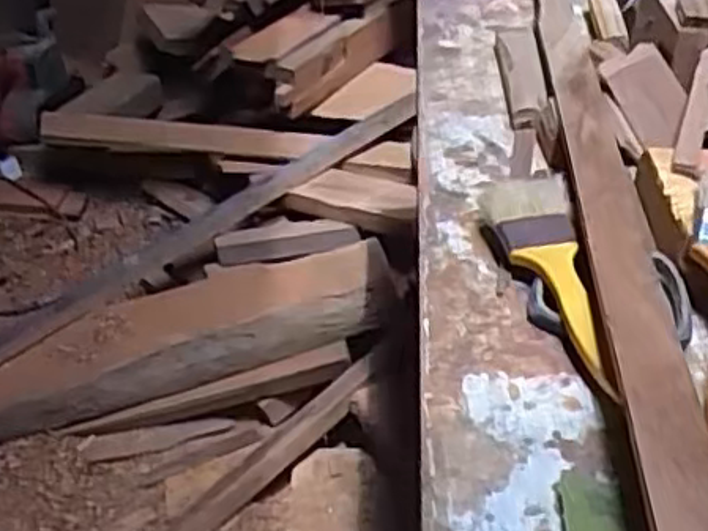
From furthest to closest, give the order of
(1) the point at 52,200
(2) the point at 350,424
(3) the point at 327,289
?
(1) the point at 52,200
(3) the point at 327,289
(2) the point at 350,424

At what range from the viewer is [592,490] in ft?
1.388

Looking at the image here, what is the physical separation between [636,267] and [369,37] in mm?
1501

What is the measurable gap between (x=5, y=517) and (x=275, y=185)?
0.698m

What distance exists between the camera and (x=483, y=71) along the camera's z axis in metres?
0.768

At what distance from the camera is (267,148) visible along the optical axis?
5.774 ft

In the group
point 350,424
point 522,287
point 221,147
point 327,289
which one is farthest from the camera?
point 221,147

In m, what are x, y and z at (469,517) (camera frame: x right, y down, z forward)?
(0.052, 0.113, 0.411)

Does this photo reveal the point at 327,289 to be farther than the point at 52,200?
No

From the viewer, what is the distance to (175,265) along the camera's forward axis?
1.608 m

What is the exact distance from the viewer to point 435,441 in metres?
0.445

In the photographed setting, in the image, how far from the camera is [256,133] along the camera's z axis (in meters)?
1.781

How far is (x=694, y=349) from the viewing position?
50.7 cm

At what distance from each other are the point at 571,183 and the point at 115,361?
3.230 feet

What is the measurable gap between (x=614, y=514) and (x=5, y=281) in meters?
1.544

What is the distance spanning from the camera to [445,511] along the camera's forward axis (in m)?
0.415

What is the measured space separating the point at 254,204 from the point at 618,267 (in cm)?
118.6

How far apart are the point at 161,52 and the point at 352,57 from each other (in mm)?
535

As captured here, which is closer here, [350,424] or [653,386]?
[653,386]

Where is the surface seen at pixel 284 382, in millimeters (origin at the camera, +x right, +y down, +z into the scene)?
(-105, 177, 1397)

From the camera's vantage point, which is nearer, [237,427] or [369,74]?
[237,427]

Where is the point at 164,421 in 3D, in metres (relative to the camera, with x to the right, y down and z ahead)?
(-0.288, 0.237, 1.404)

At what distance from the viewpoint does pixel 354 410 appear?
1297mm
